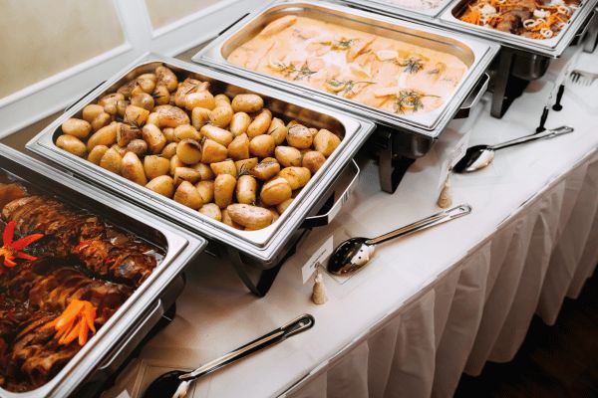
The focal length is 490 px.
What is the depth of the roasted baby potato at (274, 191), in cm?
113.5
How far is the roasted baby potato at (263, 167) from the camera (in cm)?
119.9
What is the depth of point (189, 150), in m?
1.204
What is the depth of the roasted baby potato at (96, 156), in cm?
125.5
